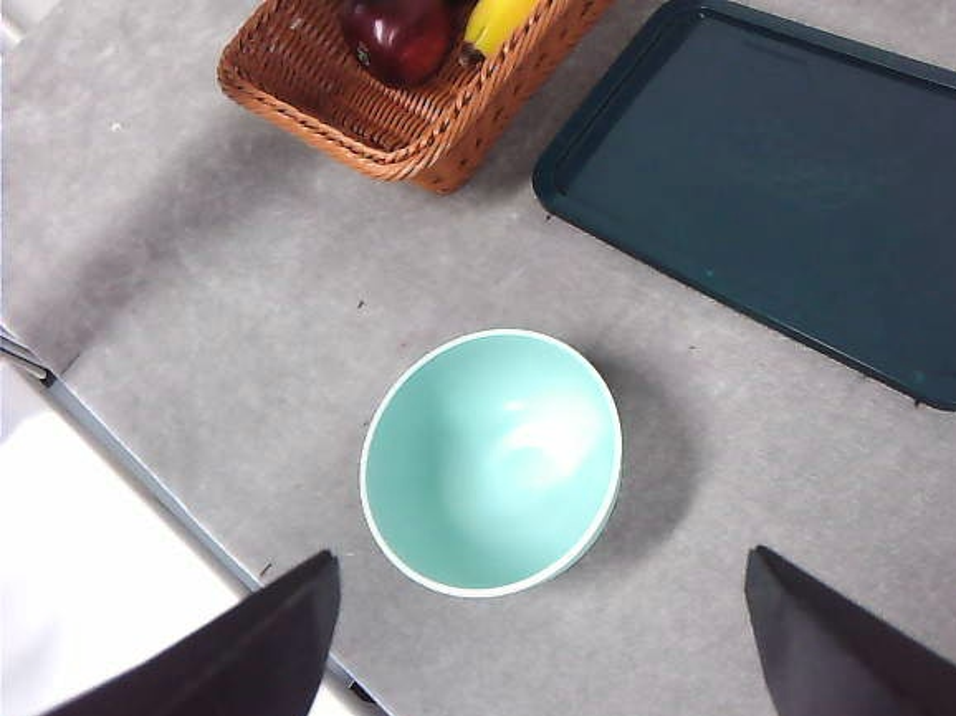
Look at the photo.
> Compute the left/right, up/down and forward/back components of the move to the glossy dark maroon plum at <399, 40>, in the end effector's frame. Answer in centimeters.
8.4cm to the left, then 10.7cm up, then 38.0cm forward
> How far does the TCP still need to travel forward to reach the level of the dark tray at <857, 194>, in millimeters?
roughly 279mm
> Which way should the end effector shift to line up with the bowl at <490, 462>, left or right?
left
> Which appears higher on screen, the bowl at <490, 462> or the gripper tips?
the bowl at <490, 462>
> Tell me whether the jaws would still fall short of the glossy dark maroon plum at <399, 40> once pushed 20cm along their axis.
yes
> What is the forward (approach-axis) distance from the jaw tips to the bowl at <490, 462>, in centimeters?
roughly 23.7cm
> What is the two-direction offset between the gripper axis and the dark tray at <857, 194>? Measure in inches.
6.2in to the right, then 1.2in up
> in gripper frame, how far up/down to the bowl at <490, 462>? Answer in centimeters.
9.7cm down
